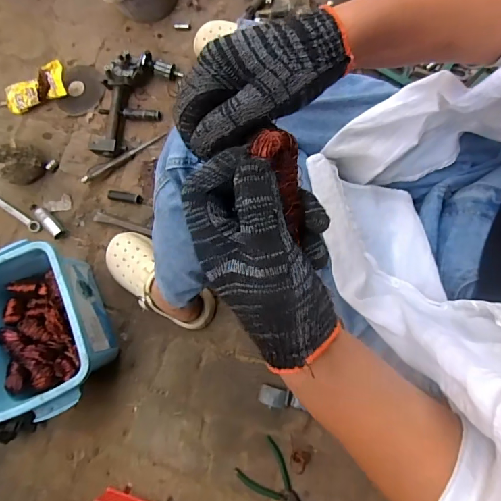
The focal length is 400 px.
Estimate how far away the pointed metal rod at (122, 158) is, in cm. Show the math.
Opposite edges: (81, 182), (166, 134)
Physical size: about 21.4 cm
Size in pixels = sqrt((166 - 81)^2 + (182 - 134)^2) = 98 px
Depth = focal length * physical size / size in pixels = 400 * 21.4 / 98 = 87.3 cm
